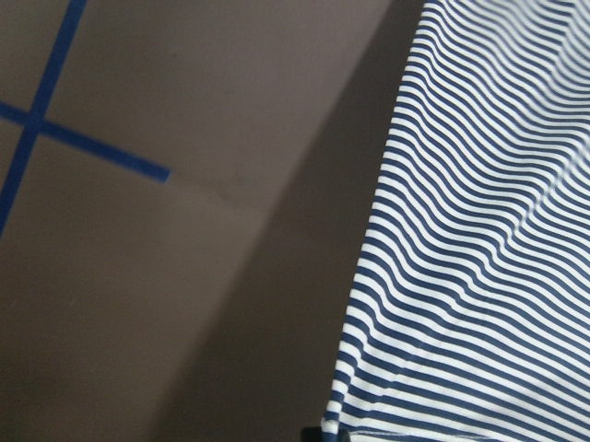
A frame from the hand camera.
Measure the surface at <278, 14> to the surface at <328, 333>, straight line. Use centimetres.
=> It's about 21.2 centimetres.
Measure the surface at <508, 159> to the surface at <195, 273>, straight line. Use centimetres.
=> It's about 21.5 centimetres.
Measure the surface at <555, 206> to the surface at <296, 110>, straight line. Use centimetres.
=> It's about 17.5 centimetres.
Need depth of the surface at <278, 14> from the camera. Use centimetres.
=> That's 27.2 centimetres.
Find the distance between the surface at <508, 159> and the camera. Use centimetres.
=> The depth is 26.9 centimetres.
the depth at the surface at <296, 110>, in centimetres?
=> The camera is 27.7 centimetres from the surface at <296, 110>.
